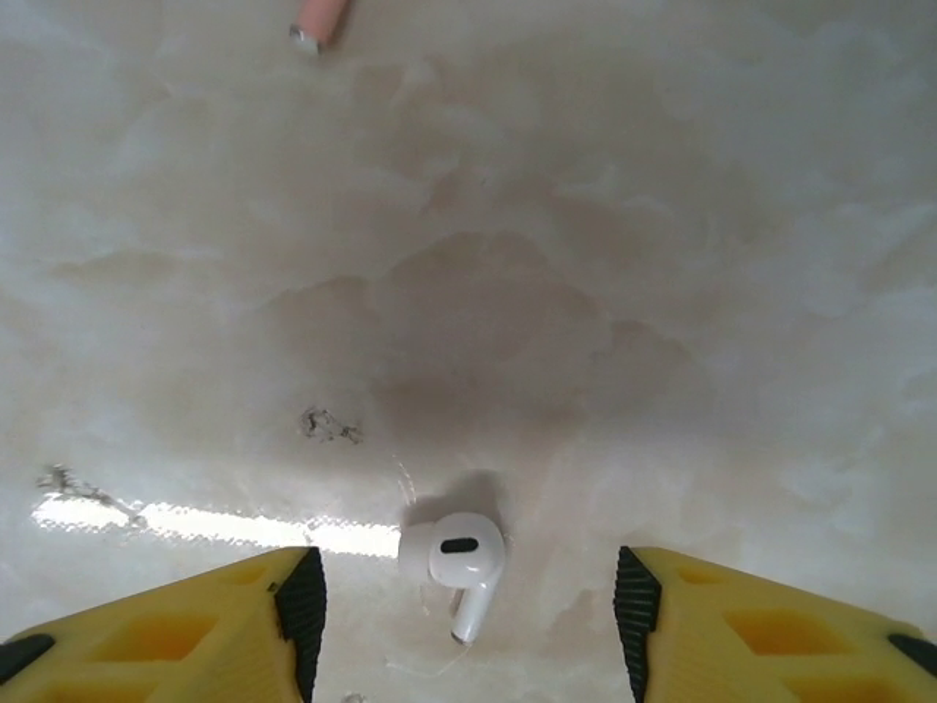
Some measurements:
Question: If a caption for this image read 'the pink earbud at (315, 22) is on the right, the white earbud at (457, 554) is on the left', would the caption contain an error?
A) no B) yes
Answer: B

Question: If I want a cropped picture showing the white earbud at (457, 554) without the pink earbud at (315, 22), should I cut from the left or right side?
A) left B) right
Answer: A

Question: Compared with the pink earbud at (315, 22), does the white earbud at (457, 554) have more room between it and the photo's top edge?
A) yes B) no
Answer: A

